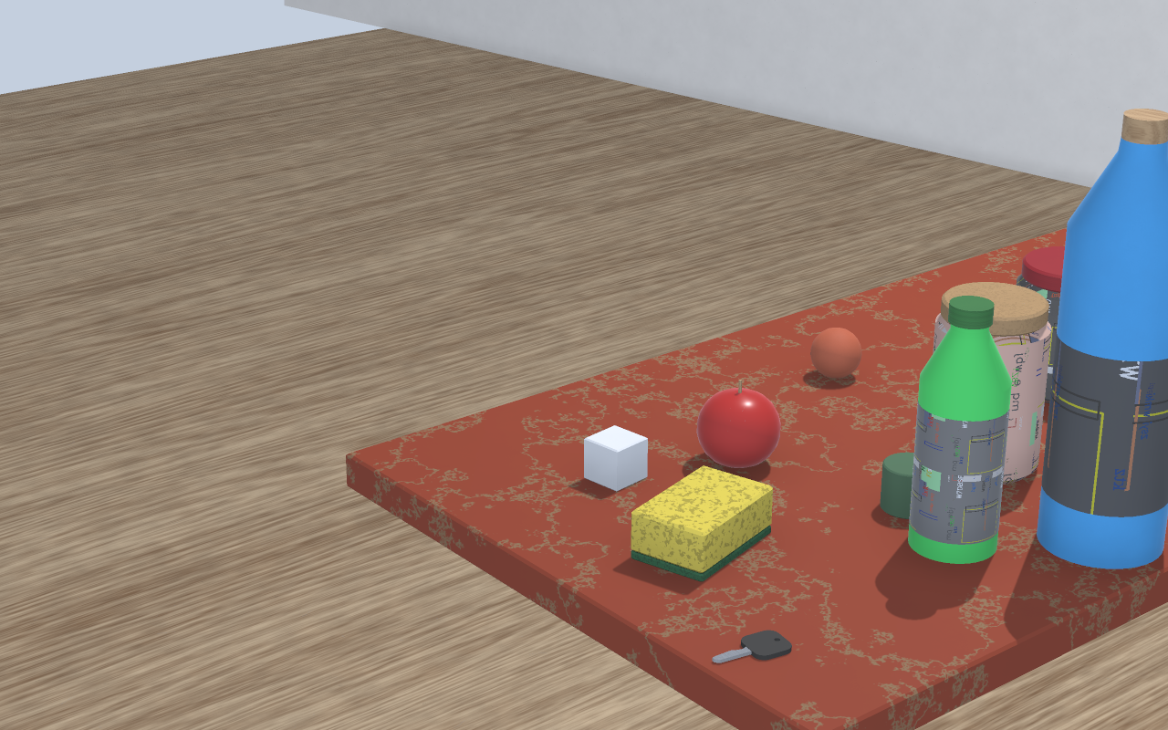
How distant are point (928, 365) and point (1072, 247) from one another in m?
0.124

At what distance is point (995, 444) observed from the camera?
1.394 m

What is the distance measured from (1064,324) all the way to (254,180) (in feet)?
12.816

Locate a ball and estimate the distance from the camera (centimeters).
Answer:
(836,352), 170.1 centimeters

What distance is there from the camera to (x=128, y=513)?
3.397m

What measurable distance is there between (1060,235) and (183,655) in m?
1.500

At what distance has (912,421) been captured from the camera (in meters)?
1.646

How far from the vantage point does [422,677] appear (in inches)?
115.00

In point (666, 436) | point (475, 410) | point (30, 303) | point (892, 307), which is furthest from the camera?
point (30, 303)

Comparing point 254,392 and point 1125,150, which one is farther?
point 254,392

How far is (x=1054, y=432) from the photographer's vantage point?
141.3 centimetres

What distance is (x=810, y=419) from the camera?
64.91 inches

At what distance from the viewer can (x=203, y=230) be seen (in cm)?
473.6

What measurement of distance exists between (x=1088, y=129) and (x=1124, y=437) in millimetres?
3797

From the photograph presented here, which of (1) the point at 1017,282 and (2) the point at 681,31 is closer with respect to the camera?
(1) the point at 1017,282

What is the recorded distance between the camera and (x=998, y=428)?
139.1cm

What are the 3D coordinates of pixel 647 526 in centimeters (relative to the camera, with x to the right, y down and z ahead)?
(4.4, 11.1, 140.8)

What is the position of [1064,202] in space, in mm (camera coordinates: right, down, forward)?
(1160, -393, 4953)

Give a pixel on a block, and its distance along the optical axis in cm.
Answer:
[615,458], 151.5 cm
